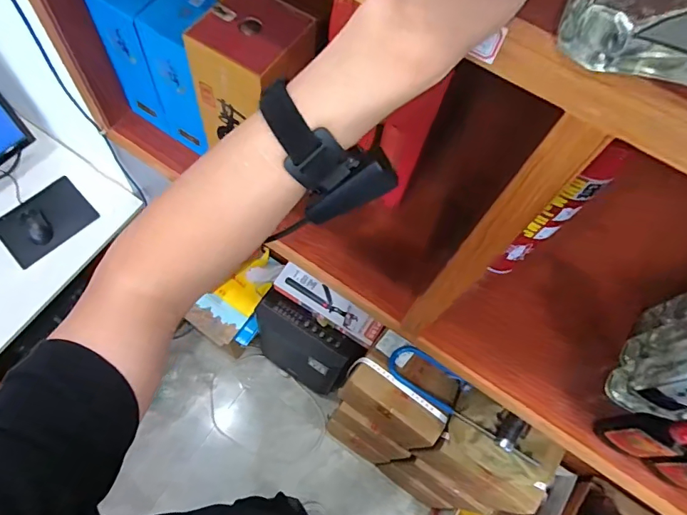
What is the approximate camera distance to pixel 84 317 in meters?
0.30

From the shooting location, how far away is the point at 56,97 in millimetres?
1057

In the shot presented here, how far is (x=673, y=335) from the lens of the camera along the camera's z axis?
0.67 meters

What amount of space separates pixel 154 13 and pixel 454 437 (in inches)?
35.86

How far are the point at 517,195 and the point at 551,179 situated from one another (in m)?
0.03

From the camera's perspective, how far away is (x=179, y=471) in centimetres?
160.4

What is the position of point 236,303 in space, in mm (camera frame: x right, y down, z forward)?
(-369, 161, 1531)

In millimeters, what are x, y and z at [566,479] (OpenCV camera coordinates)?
(686, 696, 1454)

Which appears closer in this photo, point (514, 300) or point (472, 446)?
point (514, 300)

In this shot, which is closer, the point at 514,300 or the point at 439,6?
the point at 439,6

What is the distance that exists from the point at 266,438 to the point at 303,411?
0.779 ft

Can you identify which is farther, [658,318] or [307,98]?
[658,318]

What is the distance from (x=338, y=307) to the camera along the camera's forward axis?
1.21 metres

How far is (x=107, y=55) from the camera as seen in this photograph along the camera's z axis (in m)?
0.75

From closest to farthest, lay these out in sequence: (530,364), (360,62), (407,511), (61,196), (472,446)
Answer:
(360,62), (530,364), (472,446), (61,196), (407,511)

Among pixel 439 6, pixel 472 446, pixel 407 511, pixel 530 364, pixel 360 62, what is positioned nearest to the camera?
pixel 439 6

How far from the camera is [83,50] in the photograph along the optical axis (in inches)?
28.44

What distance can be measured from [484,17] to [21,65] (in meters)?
1.04

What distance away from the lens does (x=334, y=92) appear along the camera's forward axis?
11.54 inches

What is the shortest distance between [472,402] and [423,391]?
0.11 m

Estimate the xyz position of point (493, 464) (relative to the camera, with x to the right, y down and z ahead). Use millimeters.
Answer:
(293, 414, 912)

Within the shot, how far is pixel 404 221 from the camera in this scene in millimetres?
803

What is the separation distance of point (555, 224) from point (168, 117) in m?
0.63
